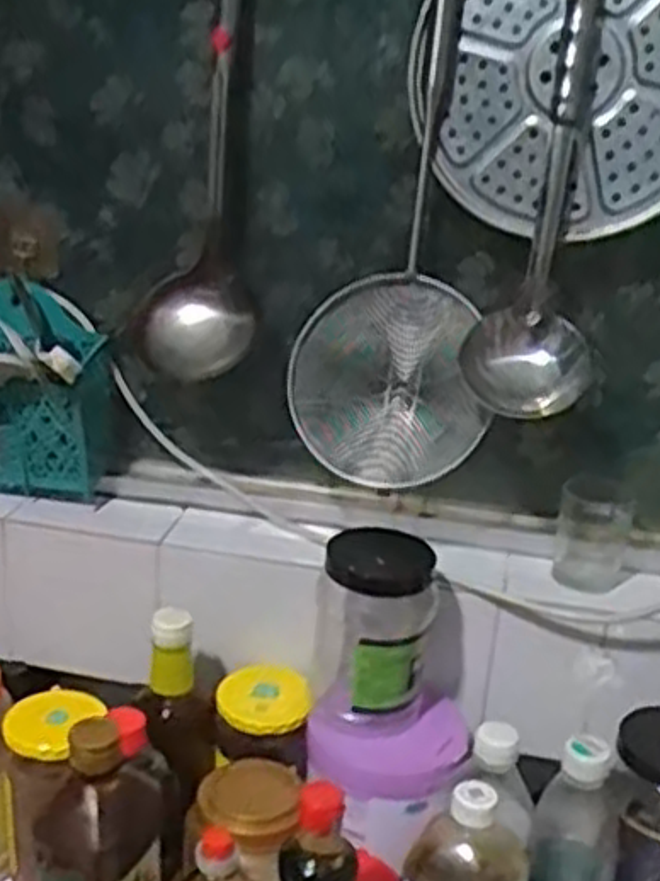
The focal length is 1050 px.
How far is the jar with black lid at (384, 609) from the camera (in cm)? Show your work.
Edges: (384, 527), (367, 715)
Actual size: about 15.0 cm
Apparent size = sqrt((384 - 367)^2 + (715 - 527)^2) = 189 px
Distance from the camera = focal length * actual size / apparent size = 1050 * 15.0 / 189 = 83.3 cm
